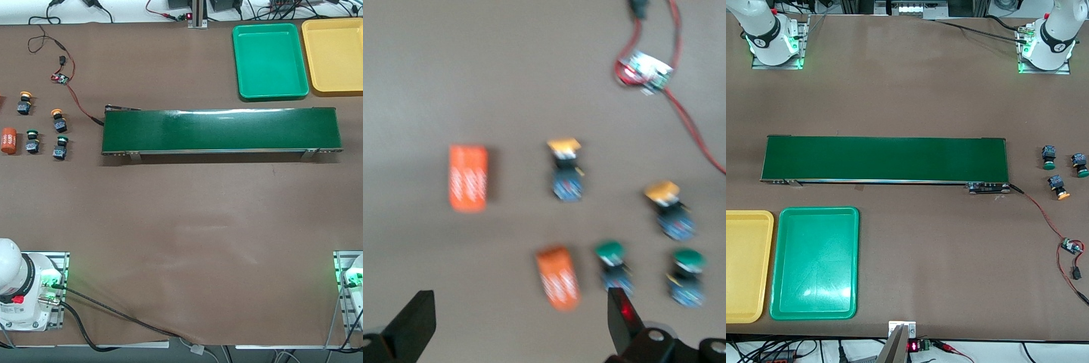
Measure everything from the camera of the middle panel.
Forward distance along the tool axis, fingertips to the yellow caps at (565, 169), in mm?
The yellow caps at (565, 169) is 233 millimetres ahead.

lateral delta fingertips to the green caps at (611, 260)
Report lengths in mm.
108 millimetres right to line up with the green caps at (611, 260).

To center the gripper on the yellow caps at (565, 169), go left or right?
Confirmed: right.

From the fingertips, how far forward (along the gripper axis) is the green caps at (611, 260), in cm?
Still 24.2 centimetres.

